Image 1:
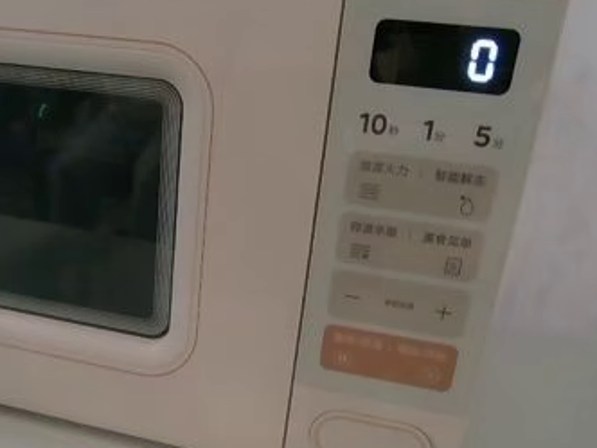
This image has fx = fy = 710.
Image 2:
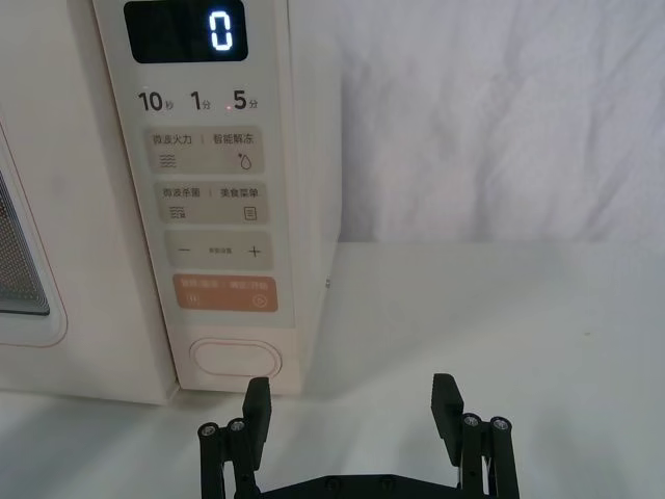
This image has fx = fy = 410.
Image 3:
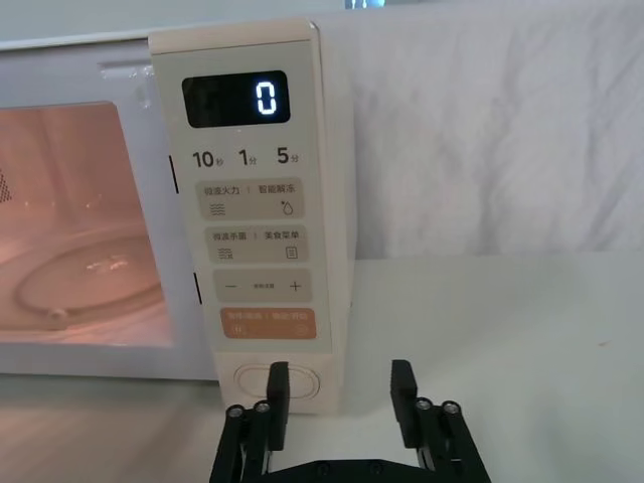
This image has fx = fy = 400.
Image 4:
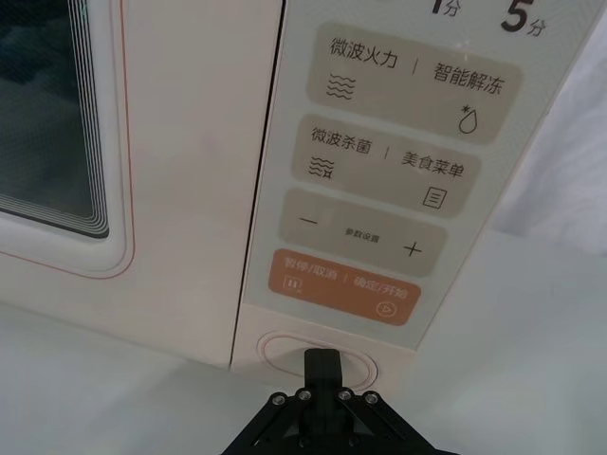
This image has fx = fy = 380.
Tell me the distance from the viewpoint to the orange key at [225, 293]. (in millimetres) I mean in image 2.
Depth: 225 millimeters.

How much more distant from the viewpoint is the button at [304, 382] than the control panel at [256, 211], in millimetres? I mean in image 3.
The gap is 43 millimeters.

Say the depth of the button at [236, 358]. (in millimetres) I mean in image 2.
245 millimeters or so.

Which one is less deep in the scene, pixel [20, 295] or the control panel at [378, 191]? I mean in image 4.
It looks like the control panel at [378, 191] is nearer.

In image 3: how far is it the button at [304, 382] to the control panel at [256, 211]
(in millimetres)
About 118 millimeters.

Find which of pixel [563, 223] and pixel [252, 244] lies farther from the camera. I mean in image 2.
Farther: pixel [563, 223]

